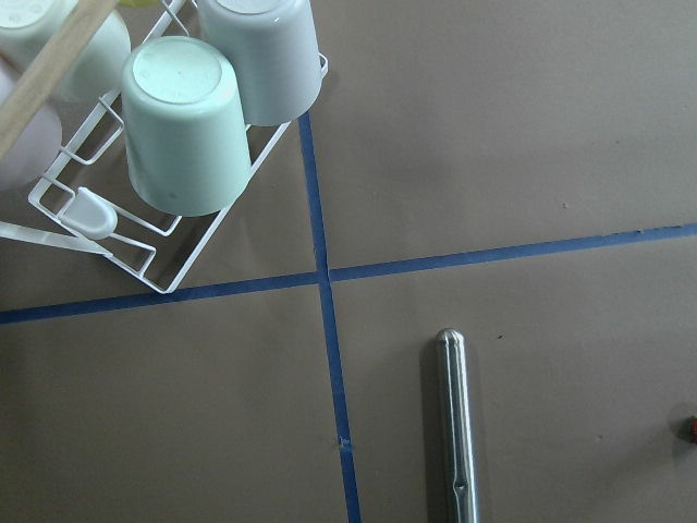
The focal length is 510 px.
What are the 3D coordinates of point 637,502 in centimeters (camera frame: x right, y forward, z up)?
(23.3, 40.8, -19.3)

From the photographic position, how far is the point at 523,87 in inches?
16.60

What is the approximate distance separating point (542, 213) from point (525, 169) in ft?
0.13

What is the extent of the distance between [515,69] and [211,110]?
0.28m

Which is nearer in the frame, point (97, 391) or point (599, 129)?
point (97, 391)

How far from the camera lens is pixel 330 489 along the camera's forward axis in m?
0.40

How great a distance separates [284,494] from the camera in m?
0.40

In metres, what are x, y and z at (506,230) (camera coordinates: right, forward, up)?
(0.129, 0.415, 0.028)

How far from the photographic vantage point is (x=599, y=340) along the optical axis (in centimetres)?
41.3

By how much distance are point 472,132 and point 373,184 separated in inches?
3.67

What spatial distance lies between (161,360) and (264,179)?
0.16m

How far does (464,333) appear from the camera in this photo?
409mm

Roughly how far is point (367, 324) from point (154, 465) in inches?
7.83

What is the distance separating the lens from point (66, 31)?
0.24 meters

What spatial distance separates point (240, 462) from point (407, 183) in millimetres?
258

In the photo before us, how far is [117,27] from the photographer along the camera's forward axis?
31.8 centimetres

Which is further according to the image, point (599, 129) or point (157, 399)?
point (599, 129)

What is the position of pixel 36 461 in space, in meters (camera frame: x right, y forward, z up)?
(-0.241, 0.389, -0.152)

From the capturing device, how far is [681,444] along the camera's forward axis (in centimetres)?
41.1

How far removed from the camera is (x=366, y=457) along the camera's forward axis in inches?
15.77
